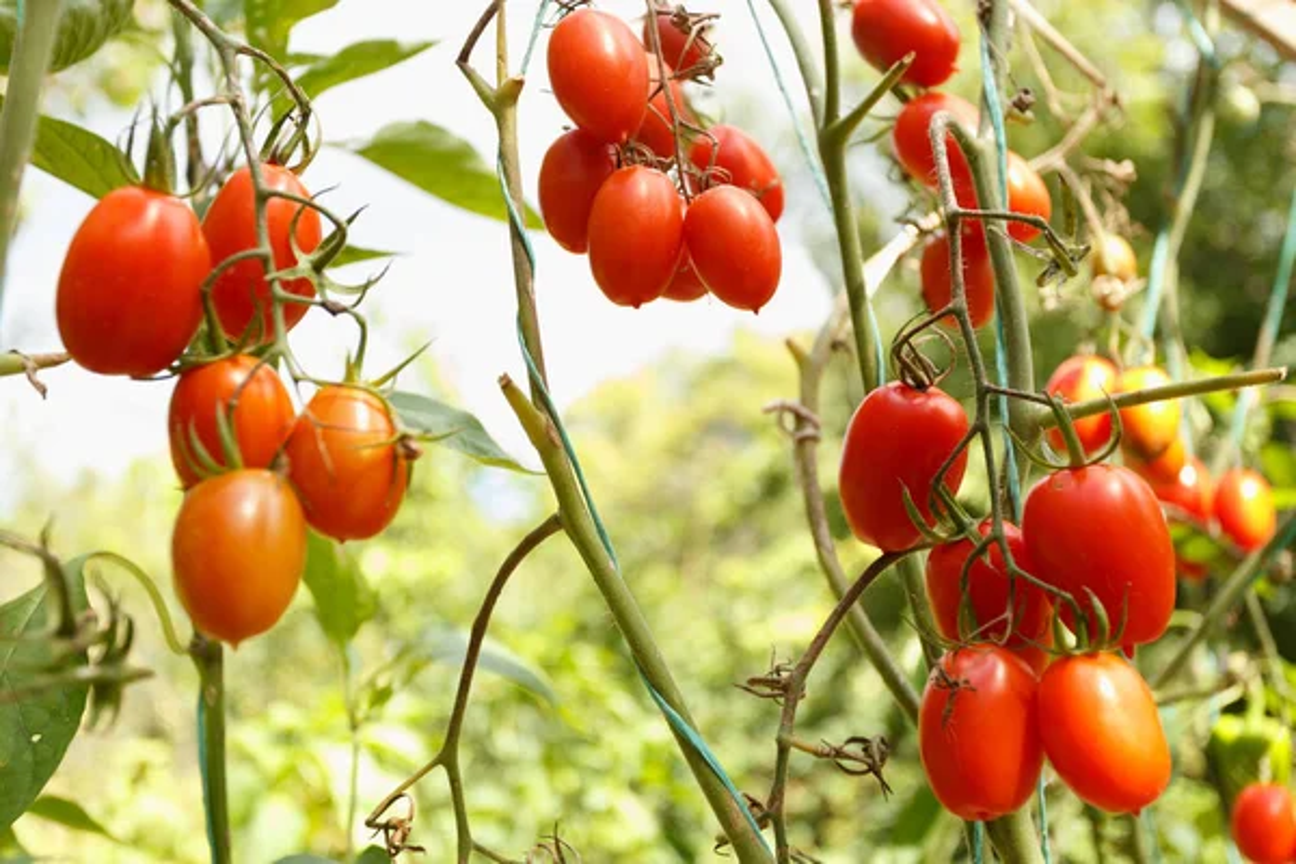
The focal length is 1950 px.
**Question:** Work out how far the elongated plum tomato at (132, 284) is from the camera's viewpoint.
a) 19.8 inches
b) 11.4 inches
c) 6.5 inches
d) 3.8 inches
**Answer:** a

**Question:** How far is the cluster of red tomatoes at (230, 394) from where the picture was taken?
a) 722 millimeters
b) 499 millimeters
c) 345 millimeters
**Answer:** b

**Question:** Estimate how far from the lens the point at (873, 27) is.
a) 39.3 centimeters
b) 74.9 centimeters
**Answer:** b

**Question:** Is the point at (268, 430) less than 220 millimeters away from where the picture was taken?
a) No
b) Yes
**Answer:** a

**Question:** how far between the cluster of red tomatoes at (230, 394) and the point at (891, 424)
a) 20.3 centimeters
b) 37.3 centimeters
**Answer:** a

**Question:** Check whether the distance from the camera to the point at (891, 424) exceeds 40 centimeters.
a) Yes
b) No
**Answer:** a

